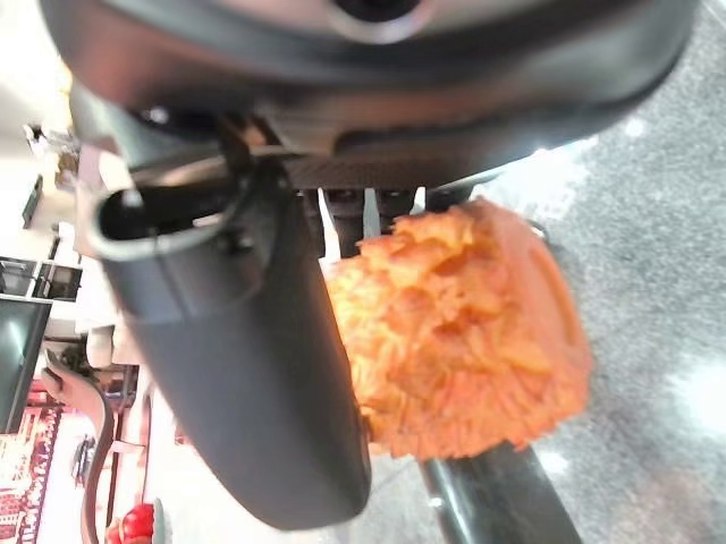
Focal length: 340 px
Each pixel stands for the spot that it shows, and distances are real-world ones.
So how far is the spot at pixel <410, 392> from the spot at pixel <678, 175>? 47.4 centimetres
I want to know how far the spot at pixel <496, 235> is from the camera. 11.1 centimetres
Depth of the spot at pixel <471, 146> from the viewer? 5.6 centimetres
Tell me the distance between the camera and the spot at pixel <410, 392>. 9.7 centimetres
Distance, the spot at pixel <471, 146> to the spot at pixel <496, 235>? 6.1 centimetres
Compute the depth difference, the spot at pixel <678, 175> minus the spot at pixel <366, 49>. 34.6 centimetres
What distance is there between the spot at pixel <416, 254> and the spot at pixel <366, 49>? 7.2 centimetres
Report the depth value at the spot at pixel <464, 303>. 10.1 centimetres
